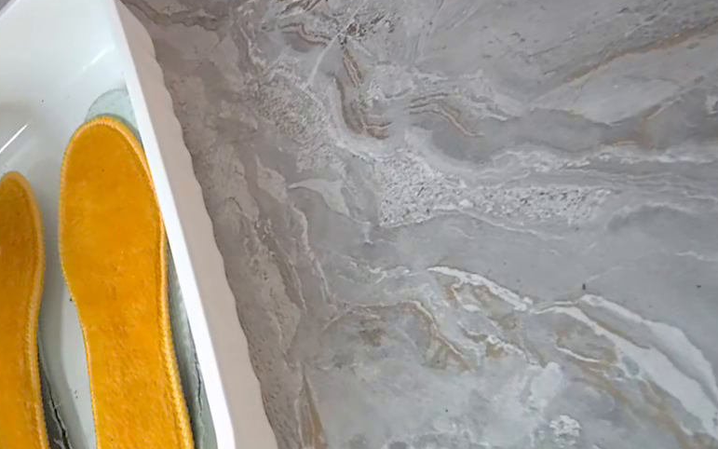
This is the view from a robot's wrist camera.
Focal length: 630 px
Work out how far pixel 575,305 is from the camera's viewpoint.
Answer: roughly 273mm
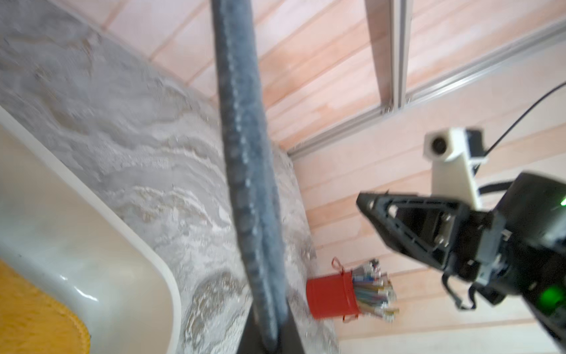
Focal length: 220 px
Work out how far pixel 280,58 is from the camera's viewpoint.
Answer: roughly 443mm
